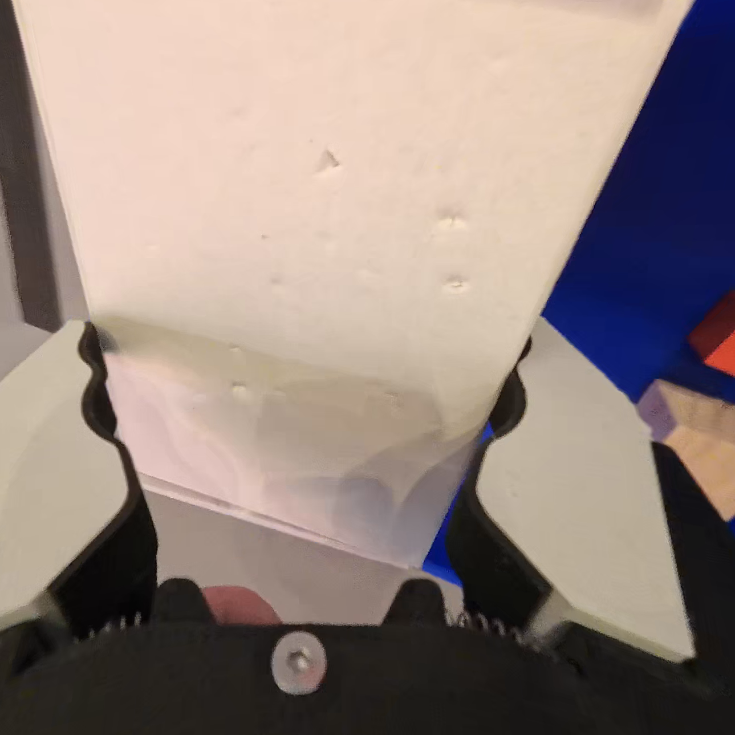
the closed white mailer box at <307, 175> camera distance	8.1 centimetres
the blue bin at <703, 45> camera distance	17.6 centimetres
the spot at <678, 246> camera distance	21.0 centimetres
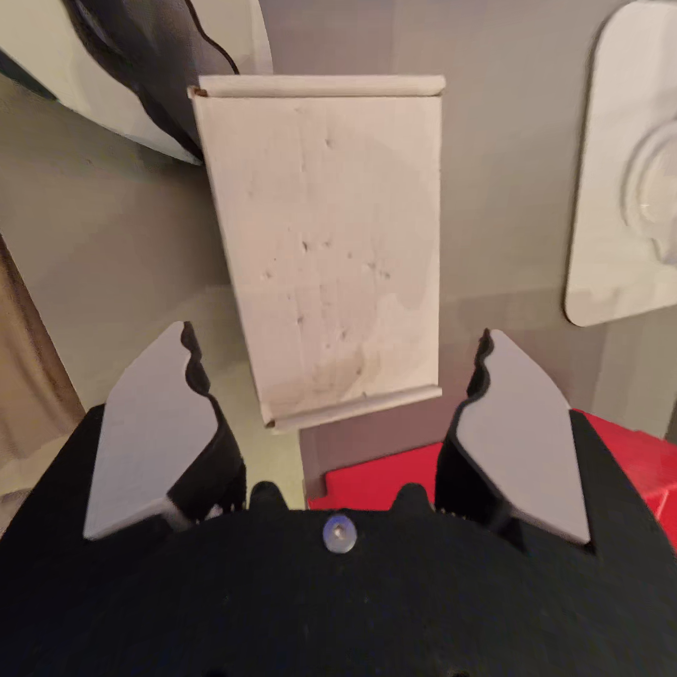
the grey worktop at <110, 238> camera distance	15.3 centimetres
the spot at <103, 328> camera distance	16.4 centimetres
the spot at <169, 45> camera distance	13.8 centimetres
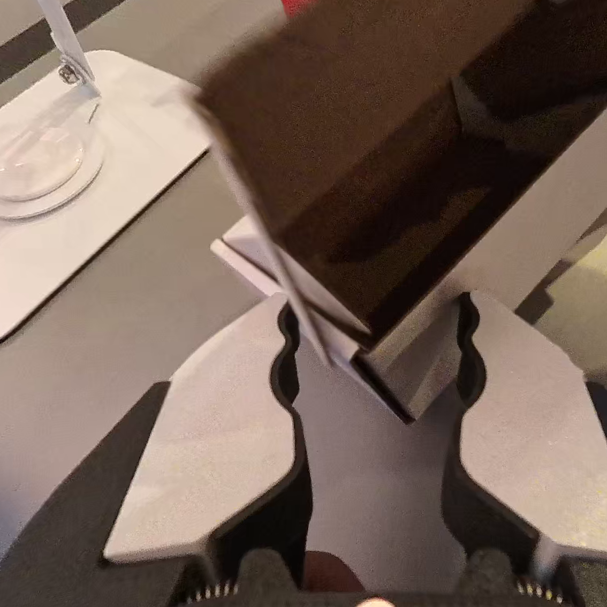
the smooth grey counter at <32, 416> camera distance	23.7 centimetres
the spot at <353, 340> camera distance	12.2 centimetres
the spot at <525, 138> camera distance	17.1 centimetres
